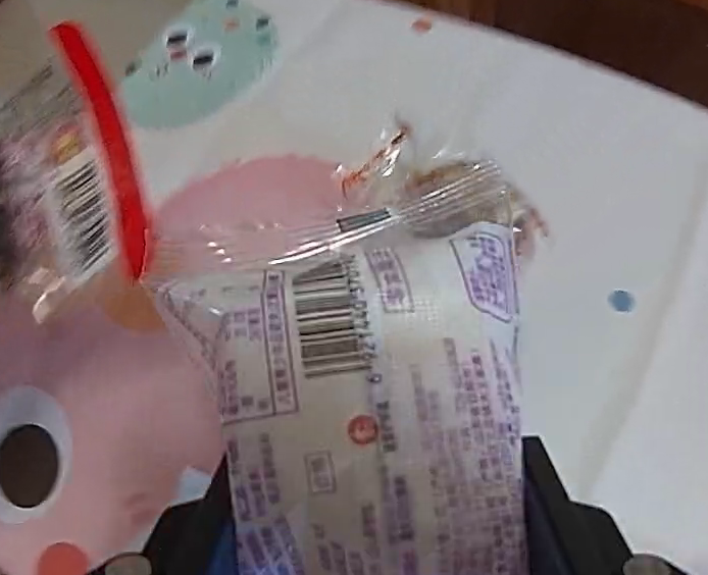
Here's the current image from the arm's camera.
The z-distance from the camera to the point at <322, 146> is 315 mm.
The distance from the camera to the point at <64, 412> is 271 mm.
The point at <413, 160> appears at a camera distance of 304 mm.
The estimated depth of the point at <246, 381> from the camera is 99 mm.
The point at <352, 441> is at a depth of 95 mm.
The camera's distance to the point at <488, 19> comes out to 1075 mm.
The distance from the camera to the point at <567, 373> is 249 mm.
